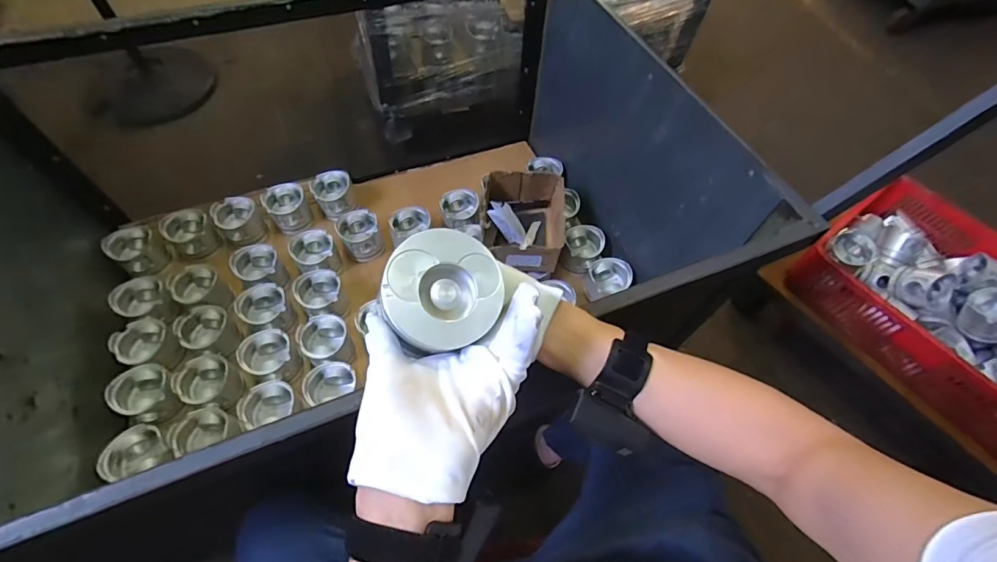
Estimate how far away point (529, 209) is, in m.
0.919
